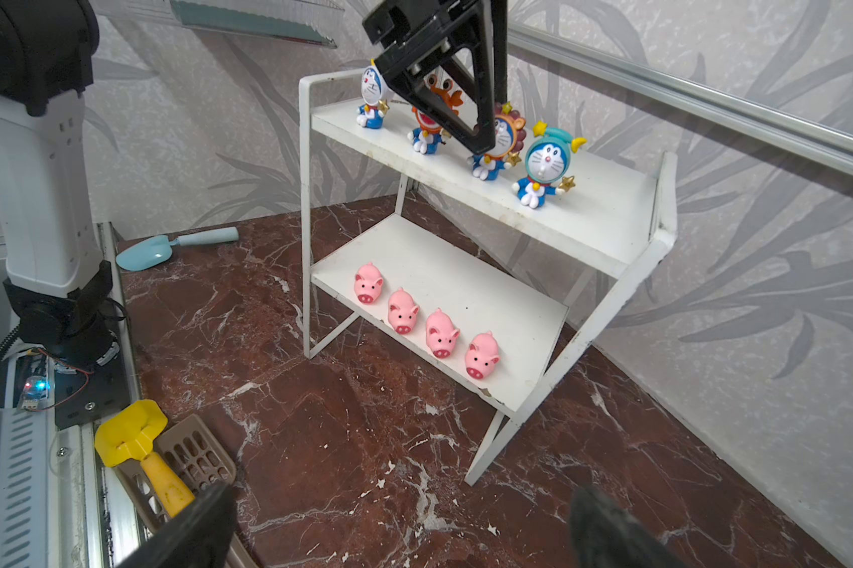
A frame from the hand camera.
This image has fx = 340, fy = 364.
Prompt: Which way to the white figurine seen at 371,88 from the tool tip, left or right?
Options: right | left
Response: left

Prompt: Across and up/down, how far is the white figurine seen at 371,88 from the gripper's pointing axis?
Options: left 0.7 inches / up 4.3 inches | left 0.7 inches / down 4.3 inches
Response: left 0.7 inches / up 4.3 inches

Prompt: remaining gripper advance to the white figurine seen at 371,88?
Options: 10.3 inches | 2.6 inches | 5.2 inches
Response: 10.3 inches

